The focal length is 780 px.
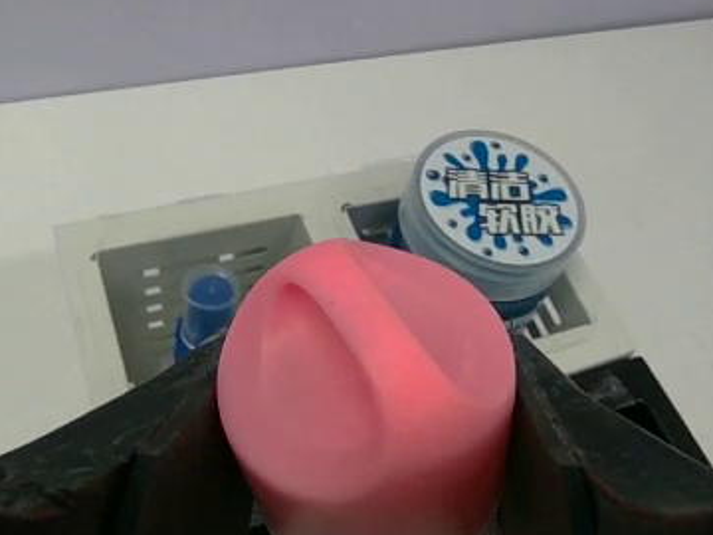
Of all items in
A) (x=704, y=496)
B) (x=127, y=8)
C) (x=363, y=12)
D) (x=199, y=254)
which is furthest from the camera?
(x=363, y=12)

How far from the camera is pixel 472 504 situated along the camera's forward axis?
11.0 centimetres

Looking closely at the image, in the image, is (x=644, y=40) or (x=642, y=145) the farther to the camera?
(x=644, y=40)

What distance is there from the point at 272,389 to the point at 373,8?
1.473ft

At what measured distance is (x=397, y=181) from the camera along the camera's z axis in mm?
312

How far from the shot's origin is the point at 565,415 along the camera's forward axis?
9.7 cm

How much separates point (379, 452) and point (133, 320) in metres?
0.220

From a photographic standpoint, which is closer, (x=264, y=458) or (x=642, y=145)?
(x=264, y=458)

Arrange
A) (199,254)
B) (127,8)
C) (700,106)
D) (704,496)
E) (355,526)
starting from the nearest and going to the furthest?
1. (704,496)
2. (355,526)
3. (199,254)
4. (127,8)
5. (700,106)

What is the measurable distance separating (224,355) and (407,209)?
162mm

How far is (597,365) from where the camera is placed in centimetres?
27.9

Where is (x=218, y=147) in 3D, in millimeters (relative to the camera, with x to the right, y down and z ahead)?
(-82, -73, 477)

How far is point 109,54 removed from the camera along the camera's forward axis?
47.2 cm

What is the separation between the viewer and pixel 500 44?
58.3 centimetres

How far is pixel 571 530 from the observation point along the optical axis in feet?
0.246

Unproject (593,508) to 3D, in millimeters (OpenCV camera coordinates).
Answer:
(21, 22, 68)

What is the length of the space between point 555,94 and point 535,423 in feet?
1.646

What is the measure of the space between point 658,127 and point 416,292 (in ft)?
1.658

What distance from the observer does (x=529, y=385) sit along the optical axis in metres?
0.110

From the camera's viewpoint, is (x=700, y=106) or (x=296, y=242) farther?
(x=700, y=106)

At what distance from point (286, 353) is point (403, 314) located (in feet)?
0.057

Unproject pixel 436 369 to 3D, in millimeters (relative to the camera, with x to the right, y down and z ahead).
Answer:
(11, 14, 104)

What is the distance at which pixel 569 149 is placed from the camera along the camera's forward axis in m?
0.531
